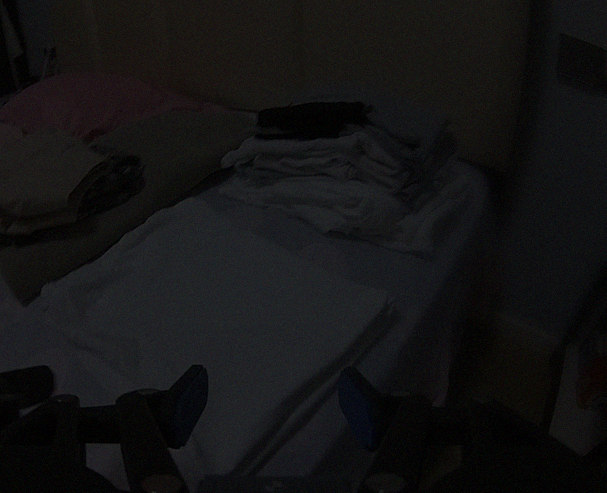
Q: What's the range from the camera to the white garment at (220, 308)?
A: ~35.7 centimeters
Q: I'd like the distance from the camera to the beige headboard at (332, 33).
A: ~69.1 centimeters
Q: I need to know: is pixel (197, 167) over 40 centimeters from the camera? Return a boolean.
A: True
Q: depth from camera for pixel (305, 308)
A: ~34.9 centimeters
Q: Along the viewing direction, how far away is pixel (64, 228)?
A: ~44.0 centimeters
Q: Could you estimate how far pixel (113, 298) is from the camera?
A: ~37.0 centimeters
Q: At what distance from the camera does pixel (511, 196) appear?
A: ~73.4 centimeters
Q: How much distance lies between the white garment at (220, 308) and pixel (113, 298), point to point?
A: ~12.5 centimeters
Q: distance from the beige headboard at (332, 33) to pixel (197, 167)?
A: ~40.6 centimeters
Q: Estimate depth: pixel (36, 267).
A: ~39.5 centimeters
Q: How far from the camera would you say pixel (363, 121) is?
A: ~43.1 centimeters
